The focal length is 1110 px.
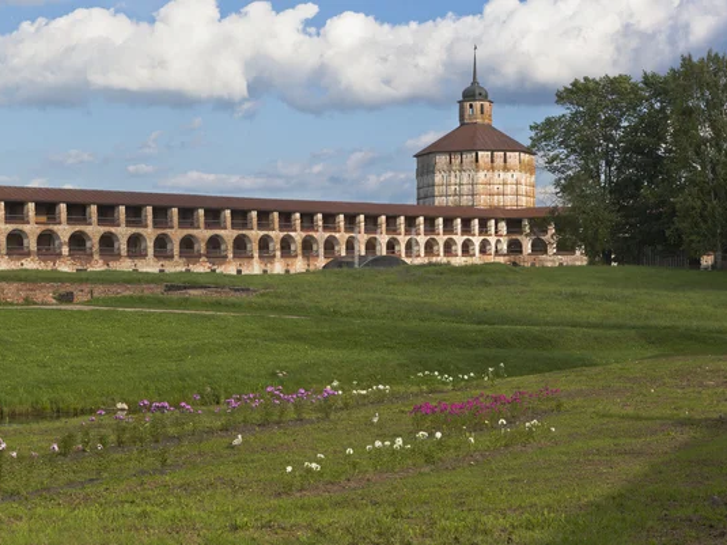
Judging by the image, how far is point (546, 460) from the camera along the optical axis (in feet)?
47.4

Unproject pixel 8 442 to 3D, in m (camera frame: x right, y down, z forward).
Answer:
(-5.74, 2.75, 17.97)

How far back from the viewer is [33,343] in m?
30.0

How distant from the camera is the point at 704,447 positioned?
14.8 m

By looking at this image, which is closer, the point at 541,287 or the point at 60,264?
the point at 541,287

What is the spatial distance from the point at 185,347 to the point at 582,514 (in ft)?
67.4

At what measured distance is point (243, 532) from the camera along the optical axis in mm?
11147

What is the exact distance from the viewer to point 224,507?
12306mm

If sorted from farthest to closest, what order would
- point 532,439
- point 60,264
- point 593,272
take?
1. point 60,264
2. point 593,272
3. point 532,439

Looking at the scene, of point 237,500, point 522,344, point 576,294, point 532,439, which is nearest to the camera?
point 237,500

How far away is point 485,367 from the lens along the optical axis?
3017cm

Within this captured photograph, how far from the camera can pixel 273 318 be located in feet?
121

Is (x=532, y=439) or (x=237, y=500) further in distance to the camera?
(x=532, y=439)

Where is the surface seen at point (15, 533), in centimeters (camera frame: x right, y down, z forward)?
(-354, 265, 1129)

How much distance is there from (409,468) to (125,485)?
145 inches

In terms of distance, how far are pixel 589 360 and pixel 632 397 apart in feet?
35.0

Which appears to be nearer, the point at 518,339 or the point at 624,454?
the point at 624,454

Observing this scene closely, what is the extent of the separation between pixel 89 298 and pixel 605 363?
22.1 metres

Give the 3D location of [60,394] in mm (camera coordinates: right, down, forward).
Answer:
(-6774, 2734, 24819)

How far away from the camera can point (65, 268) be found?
78.7 m

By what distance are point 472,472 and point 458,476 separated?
0.34 m

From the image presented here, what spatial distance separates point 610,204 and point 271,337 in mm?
50494

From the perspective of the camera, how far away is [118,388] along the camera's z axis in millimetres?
25578
